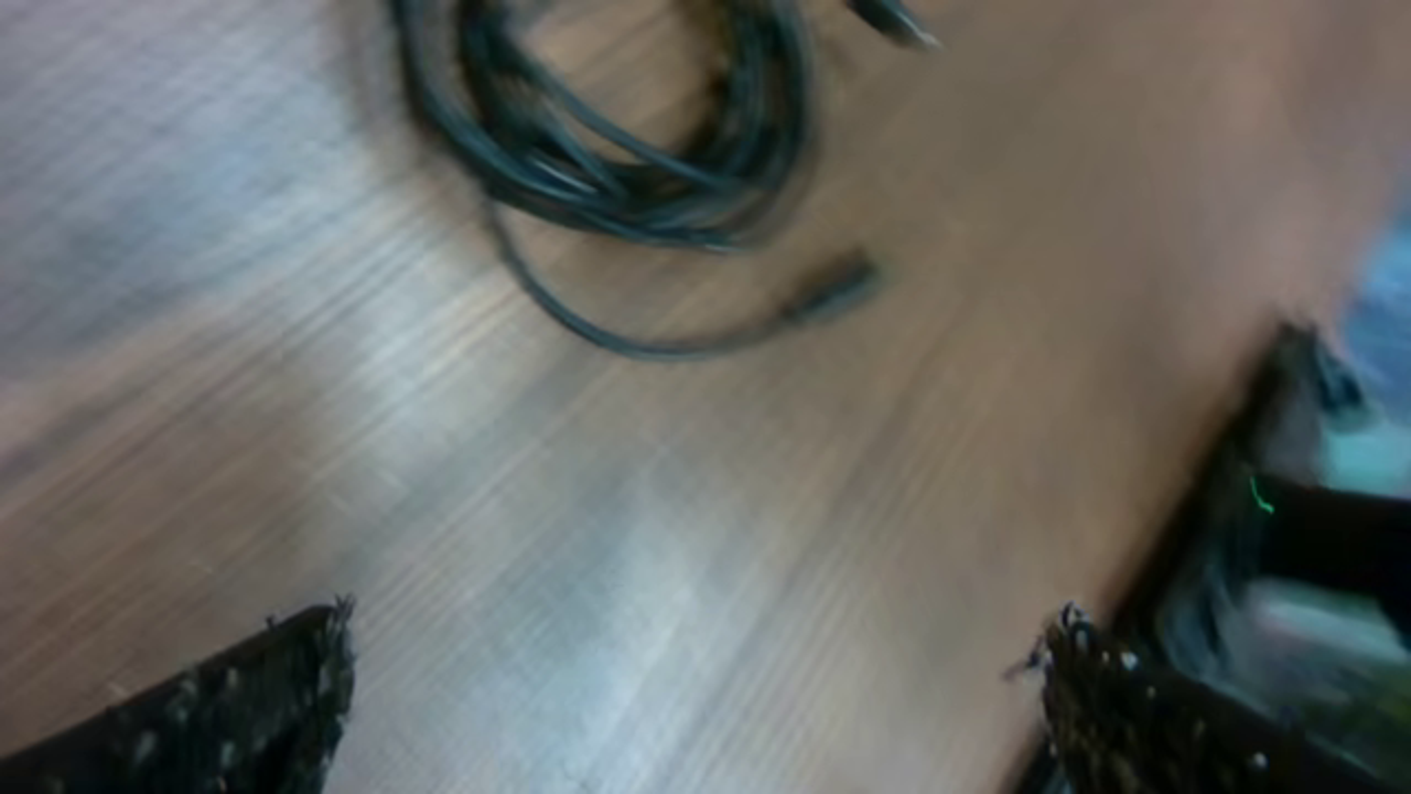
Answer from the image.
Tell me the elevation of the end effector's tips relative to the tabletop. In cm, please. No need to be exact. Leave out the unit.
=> 12
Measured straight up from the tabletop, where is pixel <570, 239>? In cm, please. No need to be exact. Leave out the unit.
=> 0
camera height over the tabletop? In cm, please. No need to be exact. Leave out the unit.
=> 20
